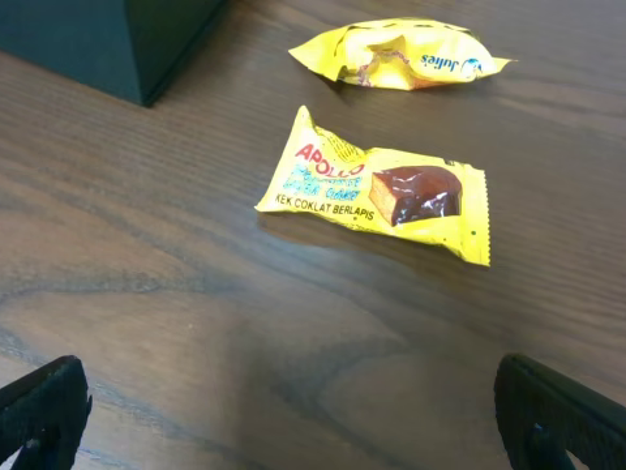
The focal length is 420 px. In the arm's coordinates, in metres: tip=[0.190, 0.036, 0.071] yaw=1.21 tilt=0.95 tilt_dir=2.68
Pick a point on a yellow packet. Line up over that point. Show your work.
Yellow packet: at (402, 195)
Where the gripper would land: (256, 424)
Error right in the picture ≈ 0.061 m
Error up in the picture ≈ 0.096 m
Picture right, in the arm's axes = (cos(yaw), sin(yaw)) = (cos(1.21), sin(1.21)) = (0.353, 0.936)
Picture up, in the arm's axes = (-sin(yaw), cos(yaw)) = (-0.936, 0.353)
Move = error right × picture right + error up × picture up = 0.061 × (0.353, 0.936) + 0.096 × (-0.936, 0.353) = (-0.068, 0.091) m
Goal = tip + move = (0.190, 0.036) + (-0.068, 0.091) = (0.122, 0.127) m
Length of the move = √((-0.068)² + 0.091²) = 0.114 m
Lined up before the move (within 0.02 m)? 0.114 ≥ 0.02, so no
